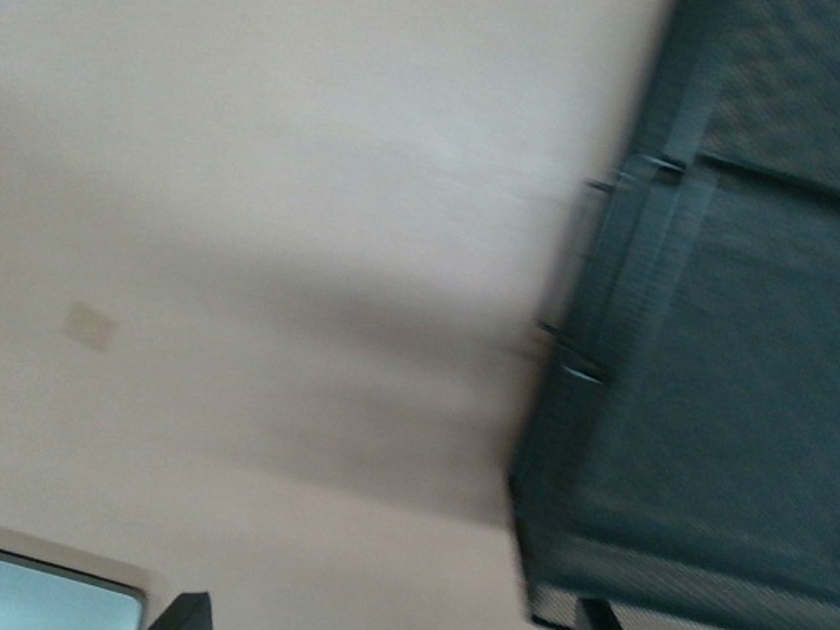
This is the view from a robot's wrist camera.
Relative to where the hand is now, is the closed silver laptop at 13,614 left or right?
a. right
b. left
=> b
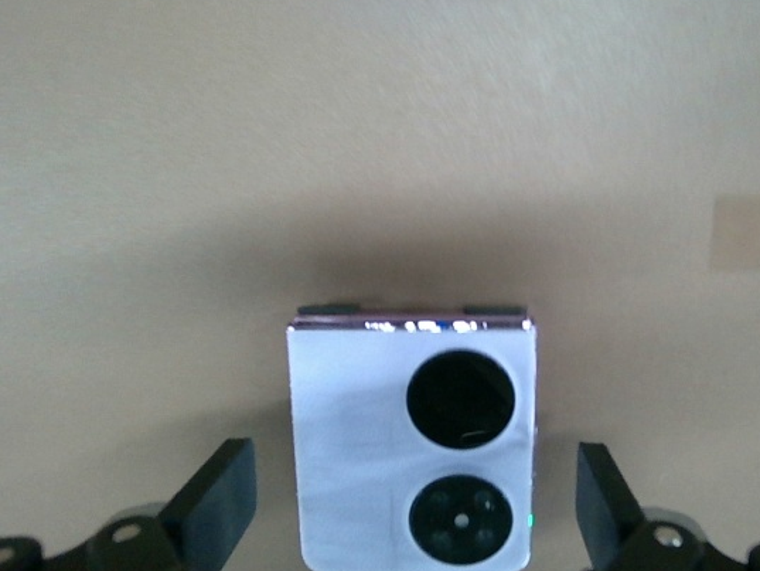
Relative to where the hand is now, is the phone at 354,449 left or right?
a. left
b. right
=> a
